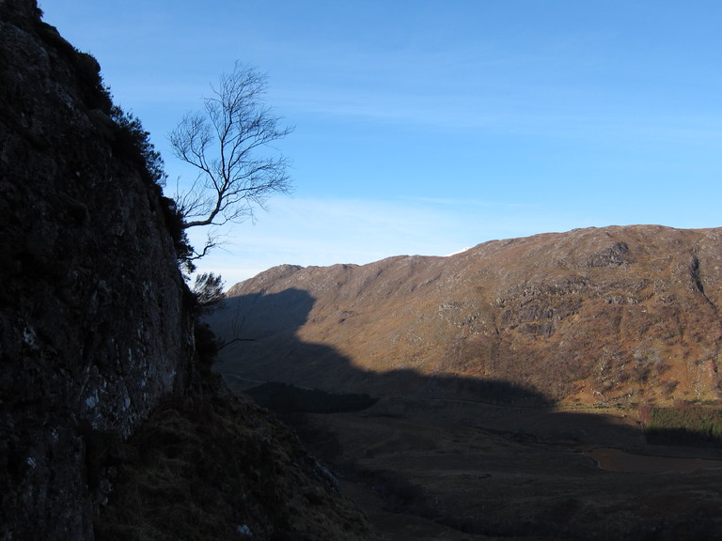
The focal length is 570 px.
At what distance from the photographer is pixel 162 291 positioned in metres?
14.5

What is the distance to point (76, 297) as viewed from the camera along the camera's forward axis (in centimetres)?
938

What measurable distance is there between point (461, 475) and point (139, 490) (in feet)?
127

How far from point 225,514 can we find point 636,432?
72.1m

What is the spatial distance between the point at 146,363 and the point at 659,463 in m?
59.9

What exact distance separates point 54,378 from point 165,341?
6312 millimetres

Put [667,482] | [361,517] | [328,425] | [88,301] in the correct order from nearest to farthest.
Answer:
1. [88,301]
2. [361,517]
3. [667,482]
4. [328,425]

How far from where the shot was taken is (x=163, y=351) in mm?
13930

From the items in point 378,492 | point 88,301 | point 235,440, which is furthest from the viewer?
point 378,492

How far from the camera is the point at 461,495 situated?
38438 millimetres

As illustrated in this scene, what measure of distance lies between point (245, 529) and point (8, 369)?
6.41m

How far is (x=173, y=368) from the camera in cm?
1480

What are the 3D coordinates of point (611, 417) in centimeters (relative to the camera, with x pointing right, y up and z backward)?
(3407, -2000, -7738)

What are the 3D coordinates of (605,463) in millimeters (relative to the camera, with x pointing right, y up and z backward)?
(24799, -19563, -57625)

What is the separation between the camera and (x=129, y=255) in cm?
1263

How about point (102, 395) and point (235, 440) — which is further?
point (235, 440)

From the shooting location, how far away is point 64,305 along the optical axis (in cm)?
899

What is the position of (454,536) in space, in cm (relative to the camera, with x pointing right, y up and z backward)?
(497, -1417, -3025)

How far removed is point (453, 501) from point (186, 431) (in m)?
28.6

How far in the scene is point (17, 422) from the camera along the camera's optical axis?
23.2ft

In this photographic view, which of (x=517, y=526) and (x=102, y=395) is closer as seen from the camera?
(x=102, y=395)

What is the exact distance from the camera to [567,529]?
97.7 ft

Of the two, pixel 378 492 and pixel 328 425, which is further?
pixel 328 425
